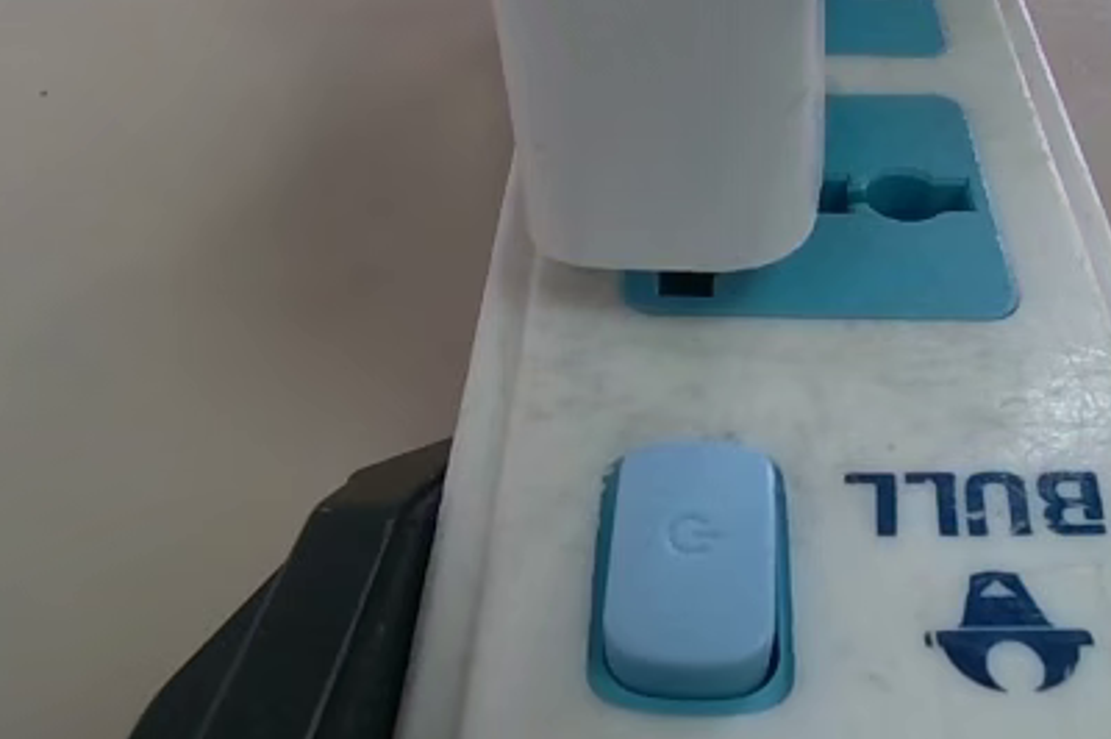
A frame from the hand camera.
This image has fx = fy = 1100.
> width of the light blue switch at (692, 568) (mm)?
13 mm
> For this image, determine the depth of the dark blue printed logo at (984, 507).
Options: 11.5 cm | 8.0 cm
8.0 cm
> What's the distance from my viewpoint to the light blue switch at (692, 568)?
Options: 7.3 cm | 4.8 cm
7.3 cm
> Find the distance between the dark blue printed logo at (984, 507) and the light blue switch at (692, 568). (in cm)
2.3 cm
